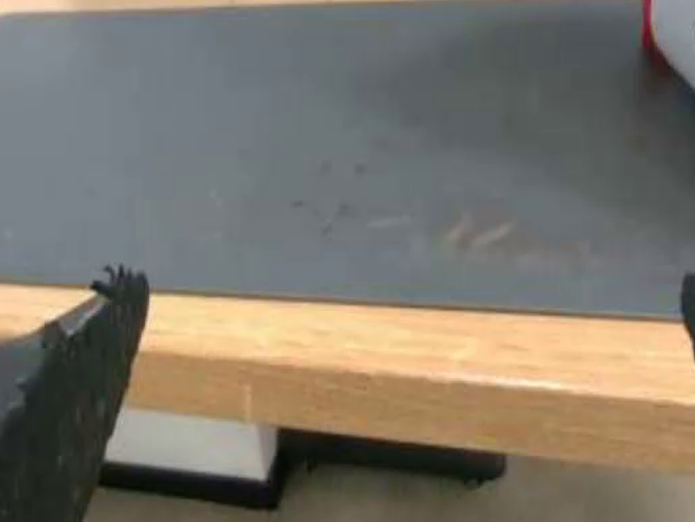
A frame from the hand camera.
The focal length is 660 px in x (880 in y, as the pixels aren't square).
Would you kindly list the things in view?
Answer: Wooden table, grey mat, black gripper fingers, part of a red and white object, white and black items below the table, floor.
How far does the camera sit from the surface at [261, 232]?
Answer: 11.4 in
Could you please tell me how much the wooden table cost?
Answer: I'm sorry, but the photo can't tell me what the table cost.
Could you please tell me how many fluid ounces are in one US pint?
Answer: 16 US fluid ounces.
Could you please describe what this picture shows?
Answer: A close view of a light wooden tabletop with a worn dark grey surface on it, seen between black gripper fingers, with part of a red and white object at the upper right corner.
When you look at this photo, can you tell me which of the two, the surface at [269, 367] or the mat seen at [261, 147], is positioned farther away from the camera that took it?
Answer: the mat seen at [261, 147]
